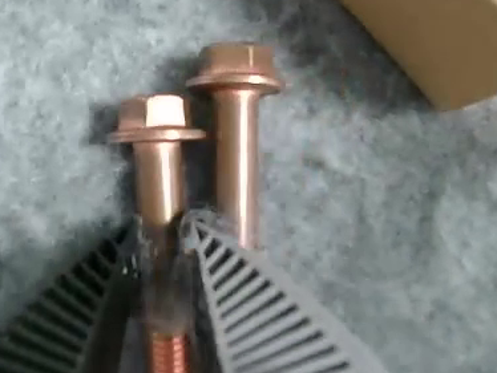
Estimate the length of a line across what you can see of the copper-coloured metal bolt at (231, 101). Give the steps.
Physical size: about 3.2 cm
Endpoints: (216, 203), (241, 43)
Size in pixels = sqrt((241 - 216)^2 + (203 - 43)^2) = 162 px
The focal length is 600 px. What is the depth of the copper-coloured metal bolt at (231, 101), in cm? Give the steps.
Depth = focal length * physical size / size in pixels = 600 * 3.2 / 162 = 11.9 cm
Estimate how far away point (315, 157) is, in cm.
12.6
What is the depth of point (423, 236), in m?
0.125
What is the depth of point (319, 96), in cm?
12.7
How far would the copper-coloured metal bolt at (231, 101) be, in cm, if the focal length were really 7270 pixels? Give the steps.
Depth = focal length * physical size / size in pixels = 7270 * 3.2 / 162 = 143.6 cm
